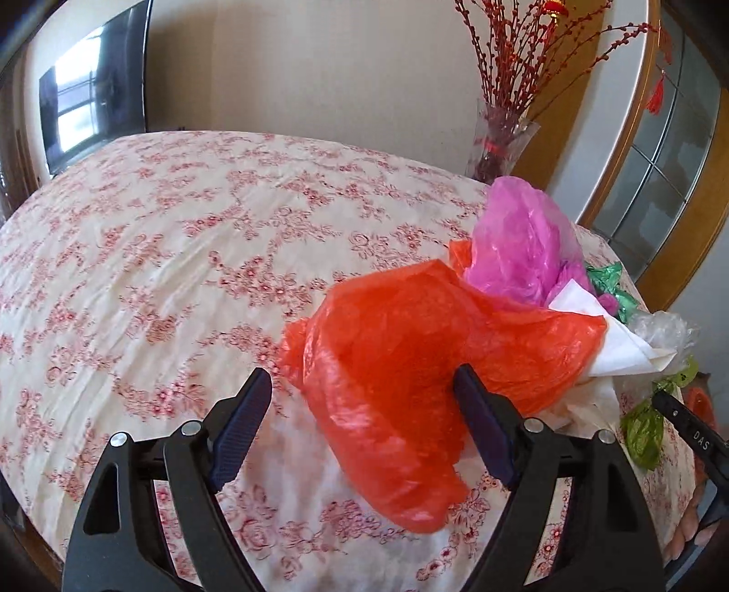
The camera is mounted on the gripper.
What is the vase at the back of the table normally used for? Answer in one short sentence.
It is normally used for holding and displaying flowers or branches.
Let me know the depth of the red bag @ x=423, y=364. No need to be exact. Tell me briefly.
10 centimetres from the camera.
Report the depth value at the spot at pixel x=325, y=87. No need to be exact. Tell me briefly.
That's 68 centimetres.
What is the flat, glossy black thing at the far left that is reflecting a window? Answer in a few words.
A flat screen, probably a TV
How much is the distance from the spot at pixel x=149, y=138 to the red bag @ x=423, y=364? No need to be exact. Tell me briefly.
roughly 68 centimetres
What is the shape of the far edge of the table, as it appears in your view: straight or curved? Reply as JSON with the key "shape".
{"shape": "curved"}
